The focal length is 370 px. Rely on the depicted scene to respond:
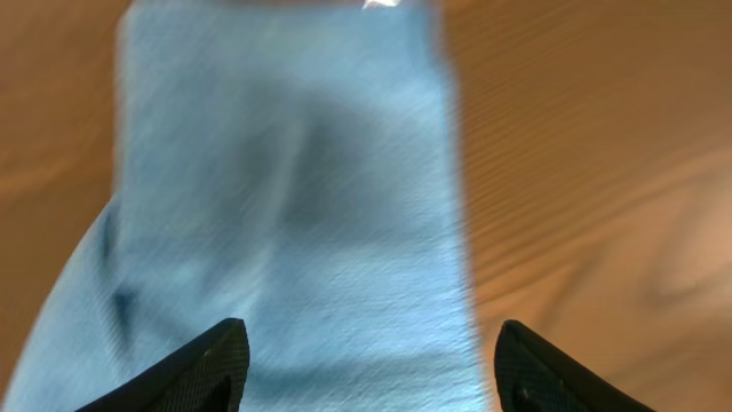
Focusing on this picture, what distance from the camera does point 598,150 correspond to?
247 millimetres

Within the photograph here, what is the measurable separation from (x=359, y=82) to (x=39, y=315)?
212mm

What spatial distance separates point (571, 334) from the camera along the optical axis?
22.4 centimetres

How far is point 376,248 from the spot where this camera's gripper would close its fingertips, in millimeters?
120

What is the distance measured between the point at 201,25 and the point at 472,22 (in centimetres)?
17.4

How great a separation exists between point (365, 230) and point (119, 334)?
5.35 inches

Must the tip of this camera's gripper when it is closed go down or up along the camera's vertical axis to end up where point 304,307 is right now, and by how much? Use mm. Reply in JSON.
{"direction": "down", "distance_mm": 22}

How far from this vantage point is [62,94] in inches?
8.07

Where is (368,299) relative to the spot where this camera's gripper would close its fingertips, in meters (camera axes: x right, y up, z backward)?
(0.001, -0.019, -0.115)

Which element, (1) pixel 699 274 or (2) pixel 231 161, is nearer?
(2) pixel 231 161

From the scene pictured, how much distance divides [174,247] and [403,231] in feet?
0.416

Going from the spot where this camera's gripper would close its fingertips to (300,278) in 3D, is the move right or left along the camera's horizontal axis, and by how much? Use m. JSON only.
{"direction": "left", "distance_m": 0.037}

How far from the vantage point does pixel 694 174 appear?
0.837 ft

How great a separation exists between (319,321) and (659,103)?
276 mm

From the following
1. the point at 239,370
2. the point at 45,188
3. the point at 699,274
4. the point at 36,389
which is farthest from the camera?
the point at 699,274

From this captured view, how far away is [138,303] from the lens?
19.0 cm

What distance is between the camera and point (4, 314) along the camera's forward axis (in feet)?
0.601

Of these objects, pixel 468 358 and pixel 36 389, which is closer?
pixel 36 389

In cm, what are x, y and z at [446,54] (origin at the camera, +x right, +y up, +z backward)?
(5.1, 10.0, -24.3)

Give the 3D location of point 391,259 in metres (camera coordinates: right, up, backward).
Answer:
(0.013, -0.030, -0.215)

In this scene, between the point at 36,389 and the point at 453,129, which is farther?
the point at 453,129

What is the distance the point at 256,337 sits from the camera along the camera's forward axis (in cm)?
19.8

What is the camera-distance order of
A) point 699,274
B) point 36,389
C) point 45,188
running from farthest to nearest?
1. point 699,274
2. point 45,188
3. point 36,389

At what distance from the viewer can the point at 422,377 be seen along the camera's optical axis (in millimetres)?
207

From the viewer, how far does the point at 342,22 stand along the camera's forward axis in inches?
9.31

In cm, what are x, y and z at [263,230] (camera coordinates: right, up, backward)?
(-5.9, -1.3, -20.8)

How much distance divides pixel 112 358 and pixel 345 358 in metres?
0.114
